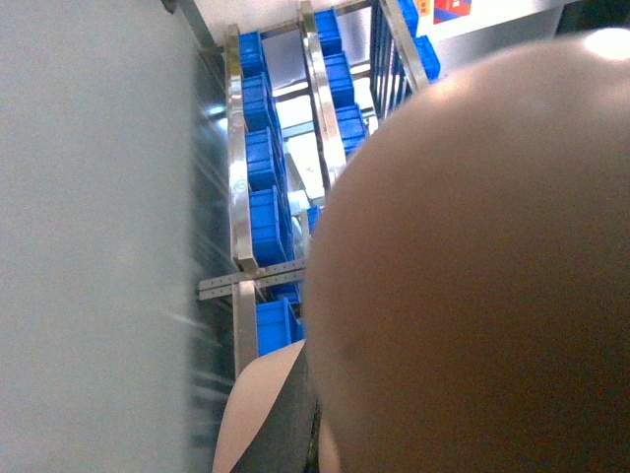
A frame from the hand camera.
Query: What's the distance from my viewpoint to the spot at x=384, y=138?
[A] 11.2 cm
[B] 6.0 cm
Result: [B] 6.0 cm
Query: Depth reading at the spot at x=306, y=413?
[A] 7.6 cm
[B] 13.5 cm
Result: [A] 7.6 cm
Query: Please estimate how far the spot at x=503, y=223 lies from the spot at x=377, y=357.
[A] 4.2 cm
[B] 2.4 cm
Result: [B] 2.4 cm
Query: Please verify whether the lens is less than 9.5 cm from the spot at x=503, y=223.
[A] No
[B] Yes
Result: [B] Yes
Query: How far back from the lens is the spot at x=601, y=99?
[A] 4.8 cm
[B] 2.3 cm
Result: [A] 4.8 cm
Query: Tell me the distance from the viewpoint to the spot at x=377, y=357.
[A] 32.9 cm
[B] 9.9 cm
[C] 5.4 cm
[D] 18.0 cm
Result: [C] 5.4 cm
